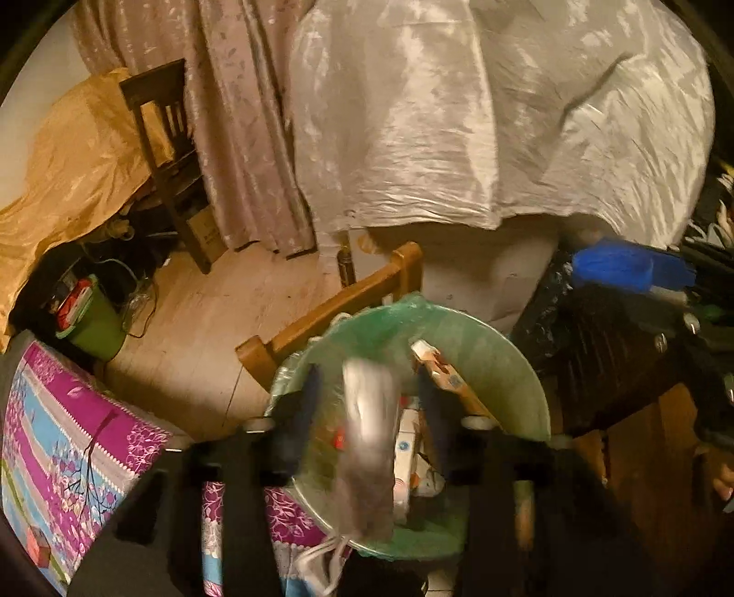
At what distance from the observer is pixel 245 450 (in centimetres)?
6.7

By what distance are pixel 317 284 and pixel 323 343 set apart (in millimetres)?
830

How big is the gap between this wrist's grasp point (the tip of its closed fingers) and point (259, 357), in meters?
0.181

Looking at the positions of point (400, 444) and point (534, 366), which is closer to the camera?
point (400, 444)

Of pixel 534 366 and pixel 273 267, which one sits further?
pixel 273 267

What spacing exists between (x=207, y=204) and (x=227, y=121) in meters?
0.424

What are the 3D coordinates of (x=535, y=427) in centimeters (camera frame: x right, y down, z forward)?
(15.6, 11.7, 21.4)

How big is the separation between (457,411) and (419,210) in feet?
1.044

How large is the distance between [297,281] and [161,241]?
857mm

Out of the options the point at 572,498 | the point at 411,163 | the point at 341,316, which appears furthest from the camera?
the point at 411,163

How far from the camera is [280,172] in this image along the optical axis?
918 mm

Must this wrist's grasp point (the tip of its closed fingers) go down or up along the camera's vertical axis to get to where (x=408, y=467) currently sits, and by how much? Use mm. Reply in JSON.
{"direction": "down", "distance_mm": 145}

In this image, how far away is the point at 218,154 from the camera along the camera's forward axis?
2.888ft

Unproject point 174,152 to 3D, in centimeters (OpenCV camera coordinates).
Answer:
(-79.1, -60.9, 80.8)

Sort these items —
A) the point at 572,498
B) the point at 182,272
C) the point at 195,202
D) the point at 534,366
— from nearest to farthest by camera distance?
the point at 572,498 < the point at 534,366 < the point at 195,202 < the point at 182,272

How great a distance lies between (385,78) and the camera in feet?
0.959

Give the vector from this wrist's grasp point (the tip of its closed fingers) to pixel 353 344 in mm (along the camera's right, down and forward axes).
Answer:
(-18, 10, 168)

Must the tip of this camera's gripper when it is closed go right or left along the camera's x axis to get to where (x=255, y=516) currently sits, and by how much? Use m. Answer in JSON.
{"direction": "left", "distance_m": 0.025}

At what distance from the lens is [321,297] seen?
1.034 m

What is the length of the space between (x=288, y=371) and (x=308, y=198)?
0.682 m

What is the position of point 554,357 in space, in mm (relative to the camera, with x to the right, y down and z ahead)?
(472, 138, 598)

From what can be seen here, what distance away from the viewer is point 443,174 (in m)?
0.315

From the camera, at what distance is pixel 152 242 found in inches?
43.78

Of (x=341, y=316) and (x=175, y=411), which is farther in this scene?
(x=175, y=411)

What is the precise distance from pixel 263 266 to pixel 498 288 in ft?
3.092

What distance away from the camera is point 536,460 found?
0.203ft

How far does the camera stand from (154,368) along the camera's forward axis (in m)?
0.850
